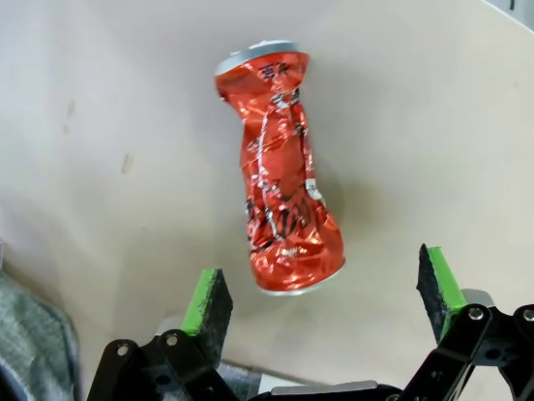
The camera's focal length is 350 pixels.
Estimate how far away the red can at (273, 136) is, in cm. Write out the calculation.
Actual size ≈ 12.0 cm
Endpoints: (256, 44), (303, 290)
Size in the image = √((303 − 256)² + (290 − 44)²) = 250 px
Distance from the camera = focal length × actual size / size in the image = 350 × 12.0 / 250 = 16.8 cm
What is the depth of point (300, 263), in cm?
16.7
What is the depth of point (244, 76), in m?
0.160
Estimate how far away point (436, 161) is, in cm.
21.2
